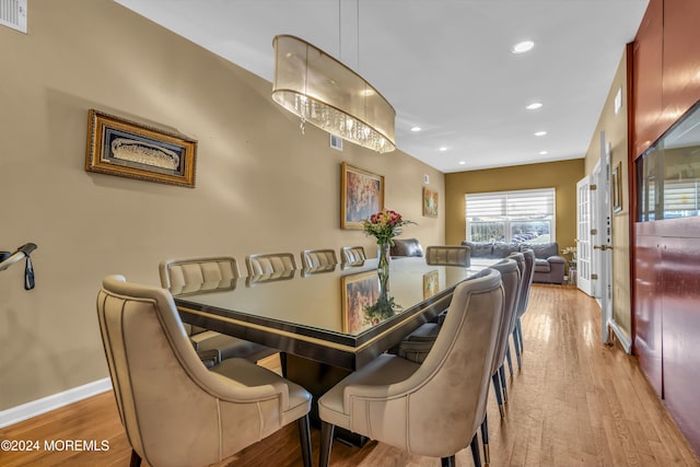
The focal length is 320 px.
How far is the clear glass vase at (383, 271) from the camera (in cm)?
255.9
